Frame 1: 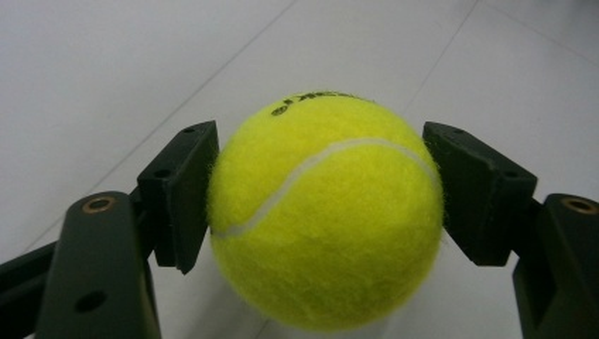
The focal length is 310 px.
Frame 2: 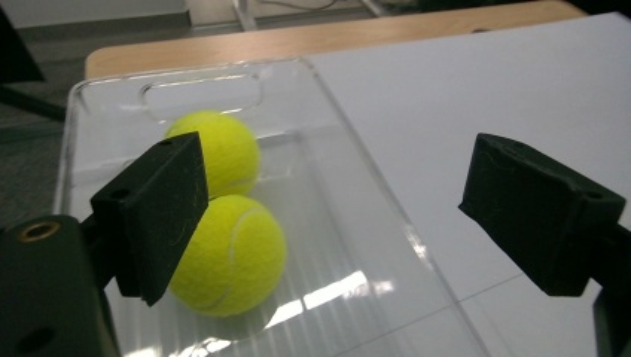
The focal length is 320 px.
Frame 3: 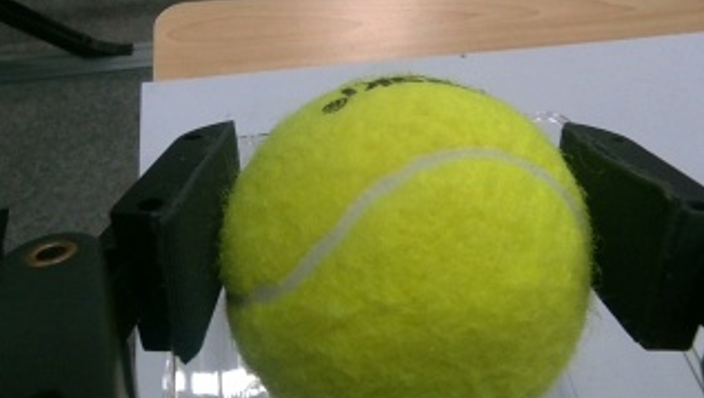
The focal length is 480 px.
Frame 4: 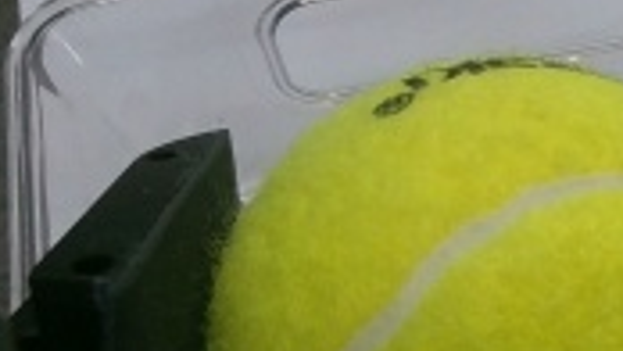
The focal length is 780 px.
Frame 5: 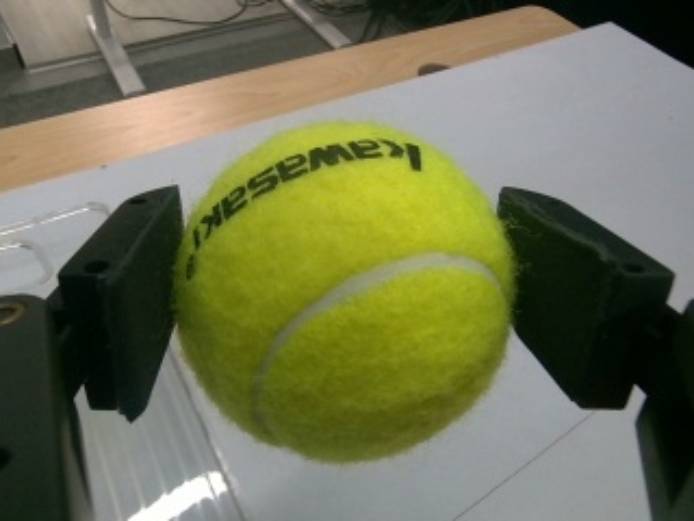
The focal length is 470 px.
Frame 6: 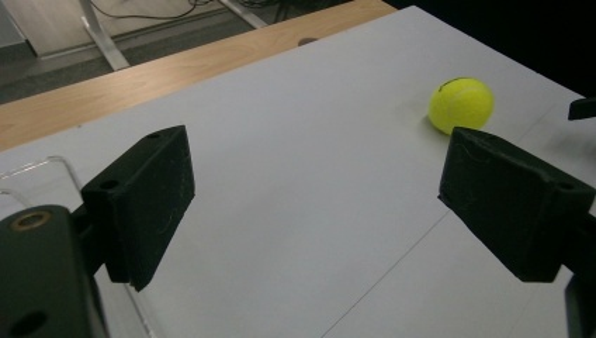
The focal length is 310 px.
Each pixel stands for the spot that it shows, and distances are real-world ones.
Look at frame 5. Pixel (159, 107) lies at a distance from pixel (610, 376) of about 41.4 cm.
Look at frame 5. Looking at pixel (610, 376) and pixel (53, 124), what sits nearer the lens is pixel (610, 376).
